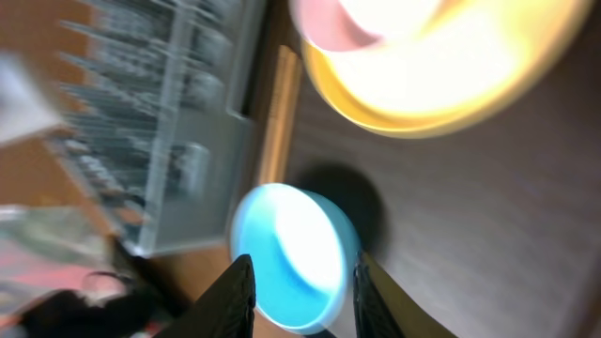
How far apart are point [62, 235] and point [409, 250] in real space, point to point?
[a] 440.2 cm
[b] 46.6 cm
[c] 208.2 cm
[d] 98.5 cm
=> d
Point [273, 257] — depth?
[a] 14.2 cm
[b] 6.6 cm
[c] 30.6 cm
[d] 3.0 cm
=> c
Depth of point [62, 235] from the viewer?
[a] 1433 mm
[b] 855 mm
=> b
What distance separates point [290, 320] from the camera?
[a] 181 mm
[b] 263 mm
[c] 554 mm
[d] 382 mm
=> b
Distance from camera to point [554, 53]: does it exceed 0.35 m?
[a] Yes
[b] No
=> b
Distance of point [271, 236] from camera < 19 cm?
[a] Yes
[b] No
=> b
